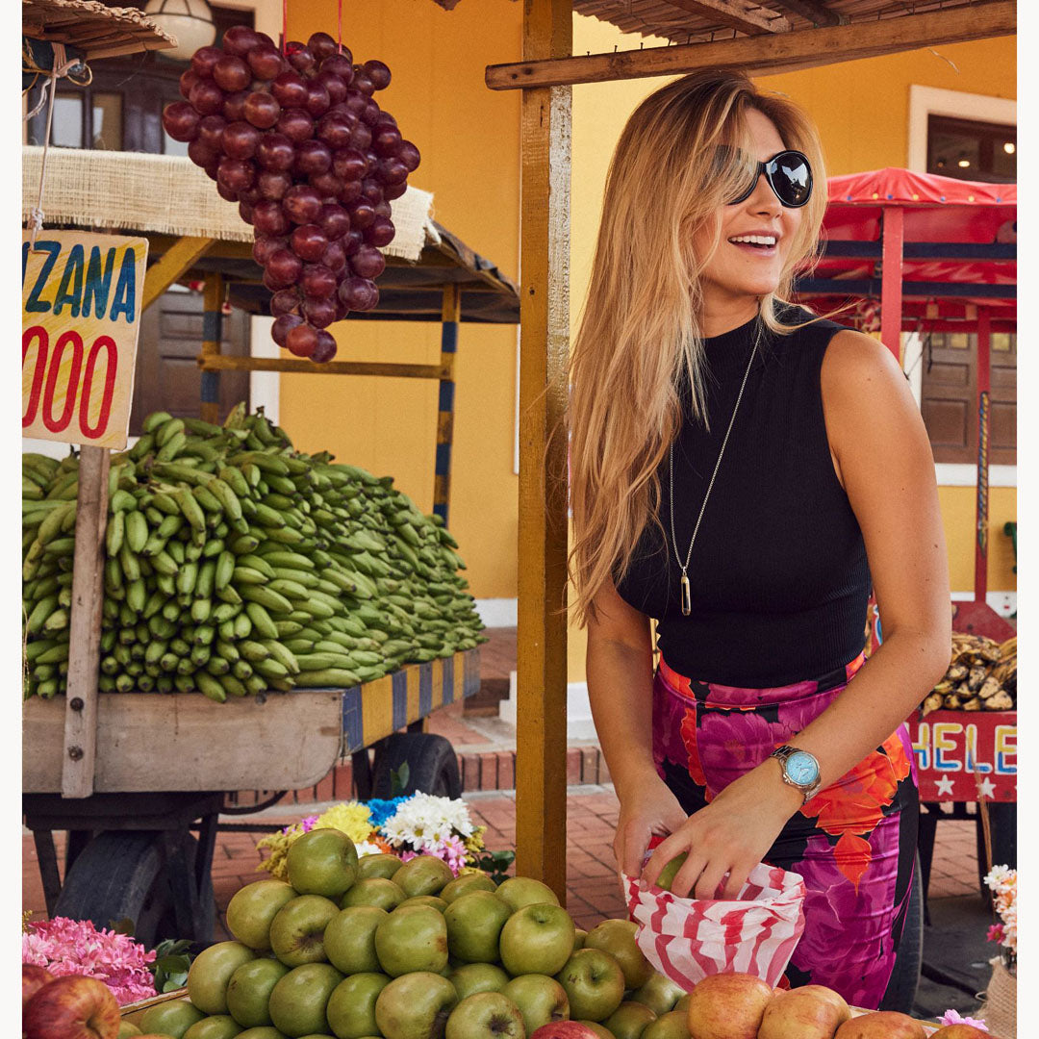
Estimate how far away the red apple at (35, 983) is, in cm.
111.7
